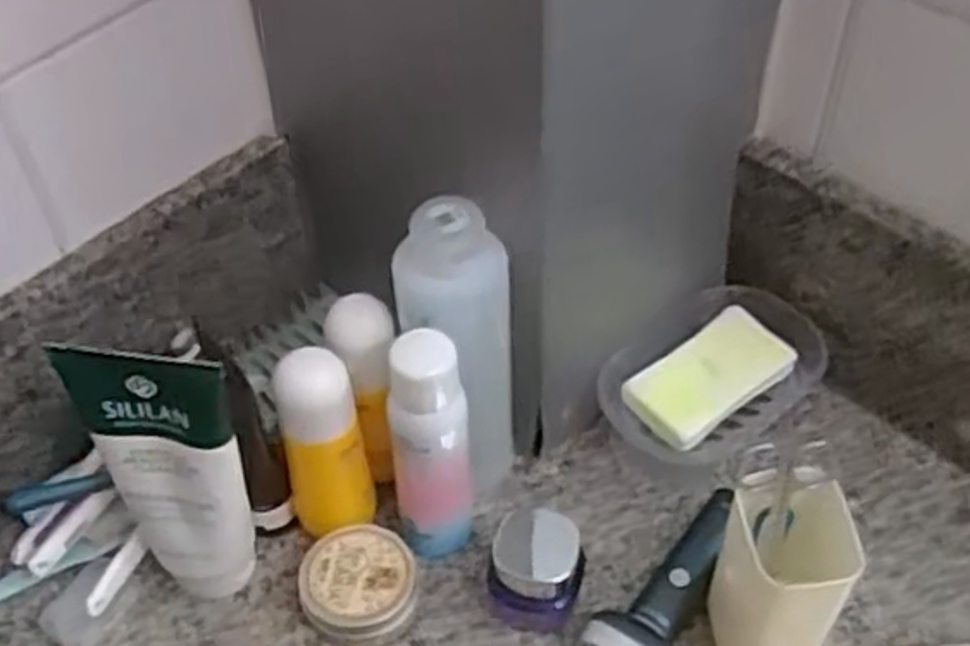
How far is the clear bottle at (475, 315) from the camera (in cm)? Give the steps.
Endpoints: (450, 195), (481, 506)
Actual span ≈ 18.1 cm
Apparent span = sqrt((481 - 450)^2 + (506 - 195)^2) = 313 px
Focal length ≈ 1120 px
Distance = focal length * actual span / apparent span = 1120 * 18.1 / 313 = 64.8 cm
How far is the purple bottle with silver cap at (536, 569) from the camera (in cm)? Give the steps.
Endpoints: (537, 506), (537, 631)
Actual span ≈ 7.2 cm
Apparent span = 631 - 506 = 125 px
Distance = focal length * actual span / apparent span = 1120 * 7.2 / 125 = 64.5 cm
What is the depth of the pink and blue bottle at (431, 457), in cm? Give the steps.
Endpoints: (421, 327), (438, 559)
Actual span ≈ 13.3 cm
Apparent span = sqrt((438 - 421)^2 + (559 - 327)^2) = 233 px
Distance = focal length * actual span / apparent span = 1120 * 13.3 / 233 = 63.9 cm
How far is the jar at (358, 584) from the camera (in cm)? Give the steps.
Endpoints: (297, 584), (418, 584)
Actual span ≈ 7.2 cm
Apparent span = 418 - 297 = 121 px
Distance = focal length * actual span / apparent span = 1120 * 7.2 / 121 = 66.6 cm
